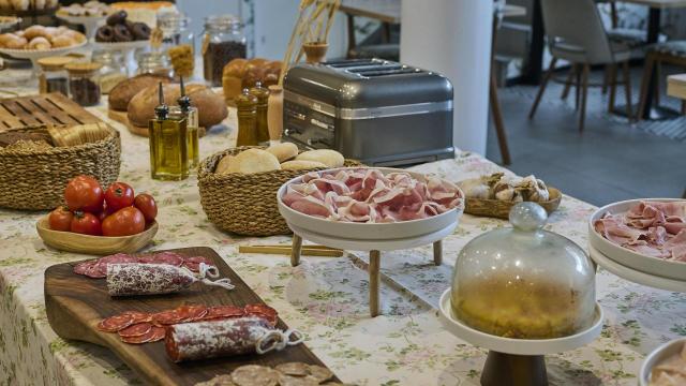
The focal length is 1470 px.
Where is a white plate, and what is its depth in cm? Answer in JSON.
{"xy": [364, 227], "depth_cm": 240.7}
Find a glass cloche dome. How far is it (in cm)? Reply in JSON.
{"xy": [524, 281], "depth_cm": 207.0}
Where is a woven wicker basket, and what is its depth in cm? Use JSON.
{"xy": [244, 196], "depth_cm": 280.9}
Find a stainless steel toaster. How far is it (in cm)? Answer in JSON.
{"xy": [369, 110], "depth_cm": 321.9}
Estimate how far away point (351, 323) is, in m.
2.46
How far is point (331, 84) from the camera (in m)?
3.26
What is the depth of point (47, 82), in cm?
412.8
